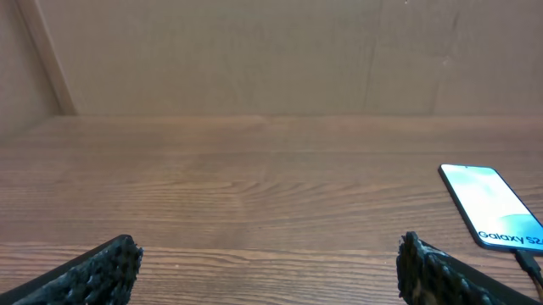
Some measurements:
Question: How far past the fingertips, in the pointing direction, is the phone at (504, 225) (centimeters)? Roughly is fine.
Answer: 17 centimeters

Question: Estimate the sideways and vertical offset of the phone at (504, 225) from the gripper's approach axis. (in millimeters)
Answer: 266 millimeters right; 140 millimeters down

